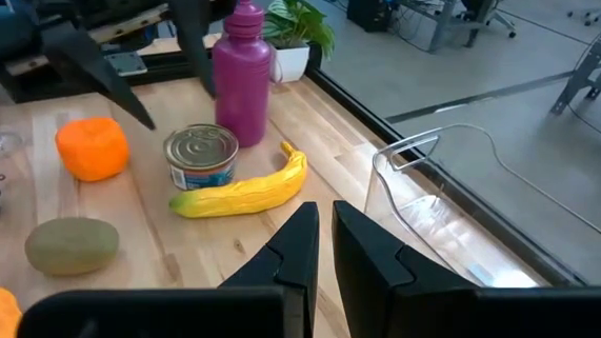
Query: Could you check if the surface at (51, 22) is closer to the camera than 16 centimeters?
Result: Nope.
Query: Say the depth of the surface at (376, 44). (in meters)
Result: Around 3.156 meters.
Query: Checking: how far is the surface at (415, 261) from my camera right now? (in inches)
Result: Around 2.7 inches.
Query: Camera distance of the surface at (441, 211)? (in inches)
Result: Around 16.9 inches.
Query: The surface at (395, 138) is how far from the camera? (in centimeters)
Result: Around 51.7 centimeters.
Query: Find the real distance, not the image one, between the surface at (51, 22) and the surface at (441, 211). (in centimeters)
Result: Around 42.7 centimeters.
